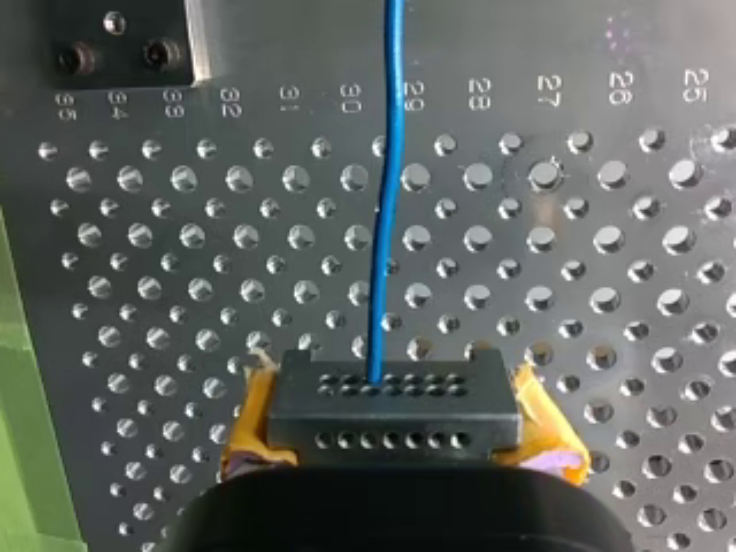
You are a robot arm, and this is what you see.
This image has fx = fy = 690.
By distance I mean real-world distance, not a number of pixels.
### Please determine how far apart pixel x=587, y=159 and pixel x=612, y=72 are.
2.5cm.

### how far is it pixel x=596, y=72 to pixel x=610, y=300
7.1cm.

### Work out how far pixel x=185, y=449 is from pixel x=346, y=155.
13.8cm.

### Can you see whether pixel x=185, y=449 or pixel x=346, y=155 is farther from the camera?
Pixel x=185, y=449.

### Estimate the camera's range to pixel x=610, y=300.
22.2cm.

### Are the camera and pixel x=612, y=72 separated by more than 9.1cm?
Yes.

